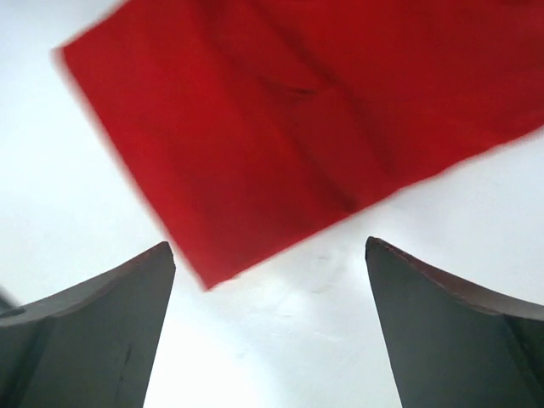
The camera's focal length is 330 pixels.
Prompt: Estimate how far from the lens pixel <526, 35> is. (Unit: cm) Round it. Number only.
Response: 22

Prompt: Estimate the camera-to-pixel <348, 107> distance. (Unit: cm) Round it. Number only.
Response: 24

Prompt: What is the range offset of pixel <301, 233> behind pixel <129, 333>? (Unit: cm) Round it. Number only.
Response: 16

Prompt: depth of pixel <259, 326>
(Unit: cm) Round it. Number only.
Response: 28

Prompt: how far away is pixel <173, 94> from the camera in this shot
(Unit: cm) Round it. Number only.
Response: 26

